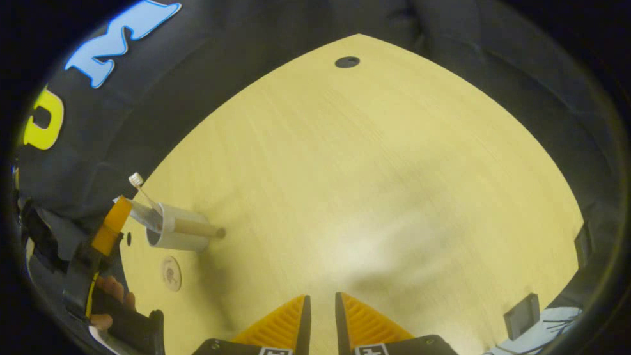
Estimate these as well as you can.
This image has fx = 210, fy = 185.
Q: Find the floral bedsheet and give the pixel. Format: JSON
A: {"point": null}
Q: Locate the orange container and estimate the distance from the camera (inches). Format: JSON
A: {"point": null, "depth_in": null}
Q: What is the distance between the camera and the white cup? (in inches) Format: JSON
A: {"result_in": 10.7}
